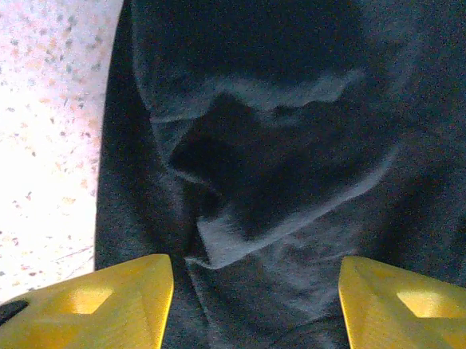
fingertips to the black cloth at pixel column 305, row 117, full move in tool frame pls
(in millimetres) right 22 mm / up 24 mm / forward 69 mm
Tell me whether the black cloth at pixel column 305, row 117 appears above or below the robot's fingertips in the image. above
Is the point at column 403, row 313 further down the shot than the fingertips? yes
